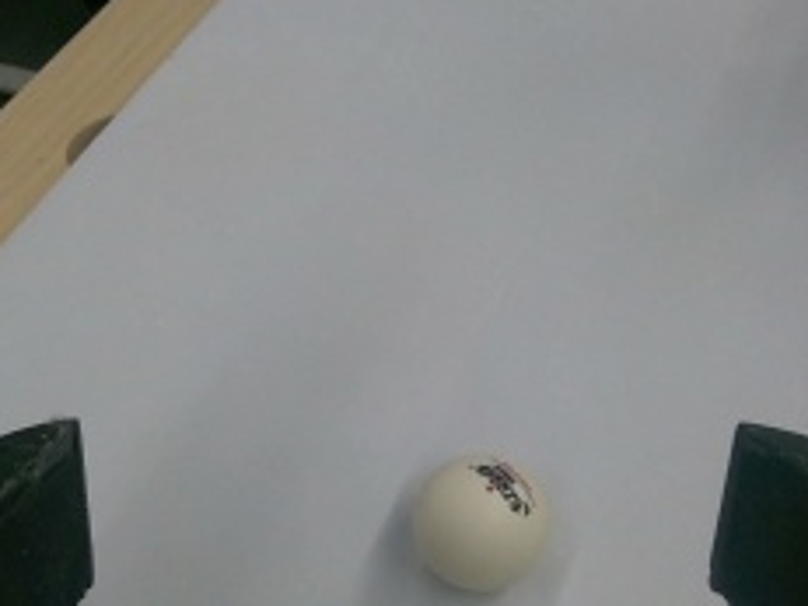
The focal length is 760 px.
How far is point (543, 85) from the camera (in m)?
0.369
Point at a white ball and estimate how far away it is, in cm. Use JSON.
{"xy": [480, 506], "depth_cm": 21.5}
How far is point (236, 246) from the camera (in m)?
0.339
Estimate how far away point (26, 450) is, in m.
0.084
